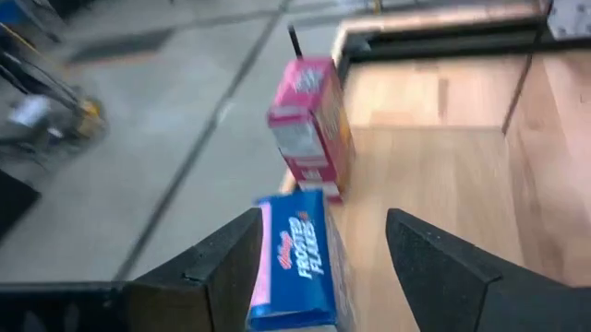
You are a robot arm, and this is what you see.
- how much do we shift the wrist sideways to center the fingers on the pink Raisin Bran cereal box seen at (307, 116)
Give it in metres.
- Left 0.004 metres
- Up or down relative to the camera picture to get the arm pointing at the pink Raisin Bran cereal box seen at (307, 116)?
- Up
